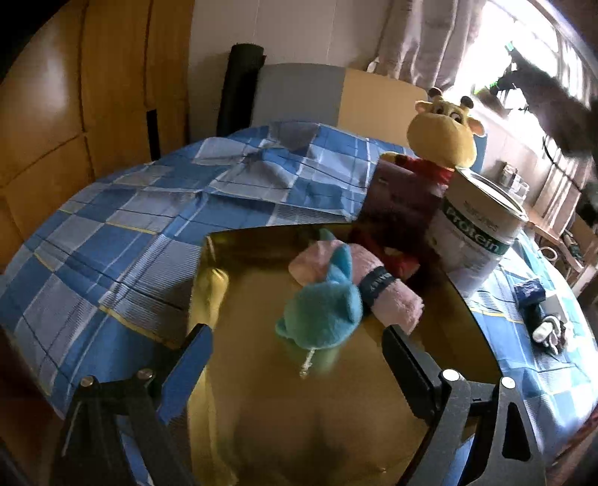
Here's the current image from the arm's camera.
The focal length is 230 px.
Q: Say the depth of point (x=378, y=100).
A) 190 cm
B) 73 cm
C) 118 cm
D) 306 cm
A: B
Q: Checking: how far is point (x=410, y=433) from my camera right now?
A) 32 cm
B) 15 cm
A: B
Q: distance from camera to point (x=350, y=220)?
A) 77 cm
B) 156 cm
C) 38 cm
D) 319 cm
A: C
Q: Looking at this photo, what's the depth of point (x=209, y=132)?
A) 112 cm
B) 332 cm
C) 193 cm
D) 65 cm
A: A
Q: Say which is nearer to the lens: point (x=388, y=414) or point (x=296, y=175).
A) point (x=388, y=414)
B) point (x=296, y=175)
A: A
